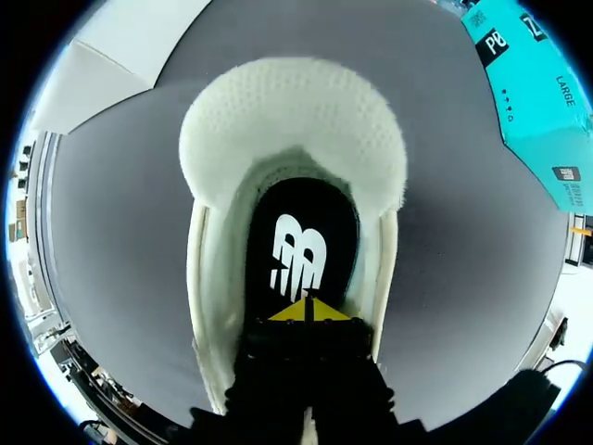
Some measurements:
estimated depth of the spot at pixel x=473, y=252	5.8 inches.
farther from viewpoint the spot at pixel x=184, y=360 vs the spot at pixel x=445, y=116	The spot at pixel x=184, y=360.
distance camera to the spot at pixel x=427, y=111	5.0 inches.
range to the spot at pixel x=392, y=91	4.9 inches.
the spot at pixel x=430, y=214 camera distance	5.5 inches.
